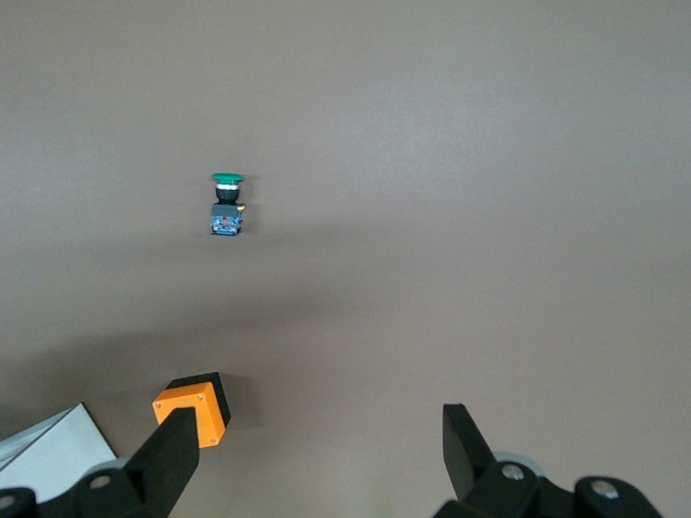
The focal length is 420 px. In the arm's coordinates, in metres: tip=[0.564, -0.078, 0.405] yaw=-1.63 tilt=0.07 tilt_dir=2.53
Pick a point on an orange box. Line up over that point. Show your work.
Orange box: at (198, 396)
Spot straight below the gripper: (347, 252)
Gap right in the image ≈ -0.197 m
Gap up in the image ≈ -0.181 m
Image right, in the arm's axes = (cos(yaw), sin(yaw)) = (cos(-1.63), sin(-1.63)) = (-0.059, -0.998)
Image up, in the arm's axes = (-sin(yaw), cos(yaw)) = (0.998, -0.059)
Move = gap right × image right + gap up × image up = -0.197 × (-0.059, -0.998) + (-0.181) × (0.998, -0.059) = (-0.169, 0.207) m
Target = tip + move = (0.564, -0.078) + (-0.169, 0.207) = (0.395, 0.129) m
Length of the move = √((-0.169)² + 0.207²) = 0.267 m
Lined up before the move (within 0.02 m)? 0.267 ≥ 0.02, so no
